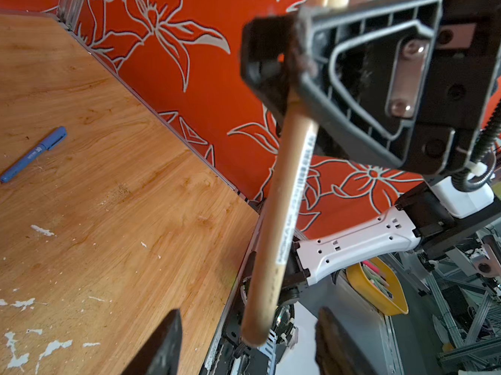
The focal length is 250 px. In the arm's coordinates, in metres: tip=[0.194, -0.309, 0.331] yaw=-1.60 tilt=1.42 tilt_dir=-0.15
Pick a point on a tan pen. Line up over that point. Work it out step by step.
Tan pen: at (271, 252)
Spot straight below the gripper: (246, 322)
Offset right in the image ≈ -0.011 m (measured parallel to the ground, though from here the point appears right of the landing spot)
Offset up in the image ≈ 0.008 m
Image right, in the arm's axes = (cos(yaw), sin(yaw)) = (cos(-1.60), sin(-1.60)) = (-0.029, -1.000)
Image up, in the arm's axes = (-sin(yaw), cos(yaw)) = (1.000, -0.029)
Move = offset right × image right + offset up × image up = -0.011 × (-0.029, -1.000) + 0.008 × (1.000, -0.029) = (0.008, 0.011) m
New position = tip + move = (0.194, -0.309) + (0.008, 0.011) = (0.202, -0.298) m
Distance to move = √(0.008² + 0.011²) = 0.014 m
Lined up to begin with (within 0.02 m)? 0.014 < 0.02, so yes
